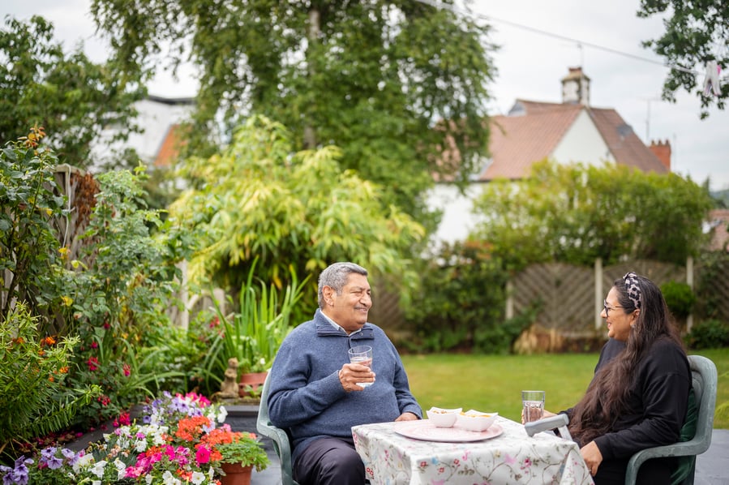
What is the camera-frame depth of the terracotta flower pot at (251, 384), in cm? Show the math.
Edge pixels: (238, 383), (264, 383)
True size across the view: about 15.7 cm
Size in pixels = 264 - 238 = 26 px
Focal length: about 760 px
Distance from the camera = focal length * true size / size in pixels = 760 * 15.7 / 26 = 458.9 cm
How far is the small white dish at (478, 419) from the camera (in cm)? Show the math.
Edge pixels: (457, 418), (493, 423)
True size across the view: about 11.6 cm
Size in pixels = sqrt((493 - 457)^2 + (423 - 418)^2) = 36 px
Distance from the camera = focal length * true size / size in pixels = 760 * 11.6 / 36 = 244.9 cm
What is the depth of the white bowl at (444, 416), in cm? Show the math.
Edge pixels: (426, 411), (460, 412)
True size across the view: about 11.1 cm
Size in pixels = sqrt((460 - 426)^2 + (412 - 411)^2) = 34 px
Distance from the camera = focal length * true size / size in pixels = 760 * 11.1 / 34 = 248.1 cm
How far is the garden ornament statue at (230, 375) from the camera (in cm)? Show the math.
Edge pixels: (230, 358), (230, 398)
True size across the view: about 24.5 cm
Size in pixels = 398 - 358 = 40 px
Distance from the camera = focal length * true size / size in pixels = 760 * 24.5 / 40 = 465.5 cm
